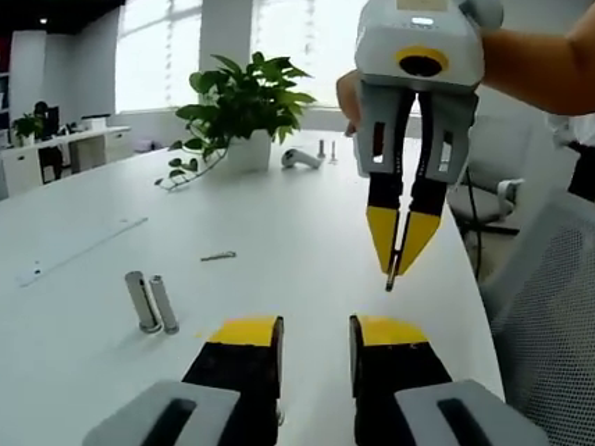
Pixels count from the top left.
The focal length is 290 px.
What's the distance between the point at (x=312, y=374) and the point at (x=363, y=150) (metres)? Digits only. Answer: 0.186
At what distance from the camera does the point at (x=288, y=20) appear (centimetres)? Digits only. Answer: 212.1
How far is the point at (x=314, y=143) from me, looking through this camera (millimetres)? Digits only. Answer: 1371
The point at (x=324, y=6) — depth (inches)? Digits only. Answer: 77.3
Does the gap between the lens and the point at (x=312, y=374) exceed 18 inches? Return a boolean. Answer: false
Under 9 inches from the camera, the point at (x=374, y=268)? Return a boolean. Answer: false
